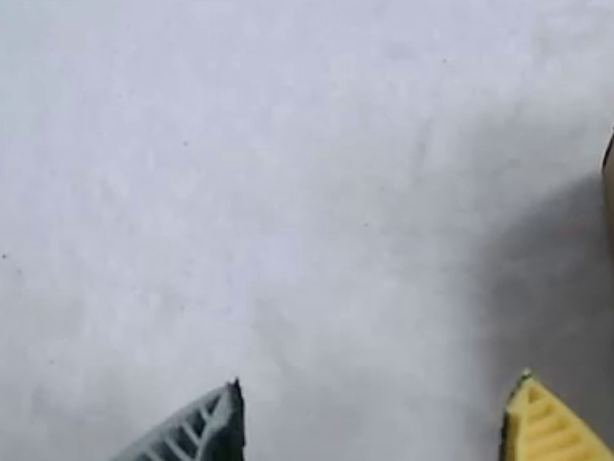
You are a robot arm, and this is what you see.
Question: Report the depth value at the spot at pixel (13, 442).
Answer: The camera is separated from the spot at pixel (13, 442) by 0.187 m.

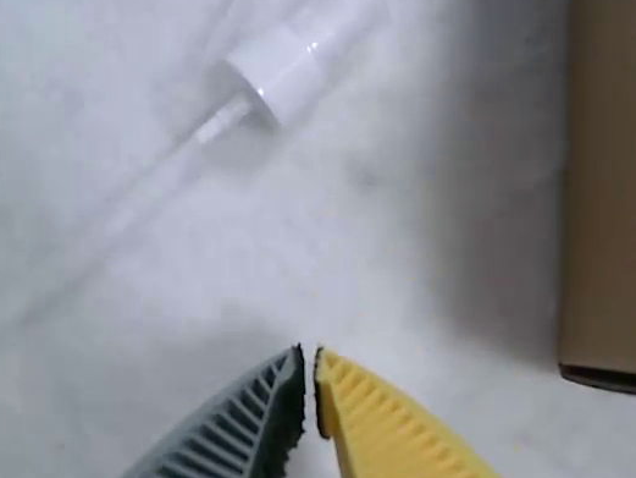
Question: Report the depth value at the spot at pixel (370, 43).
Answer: The camera is separated from the spot at pixel (370, 43) by 0.161 m.

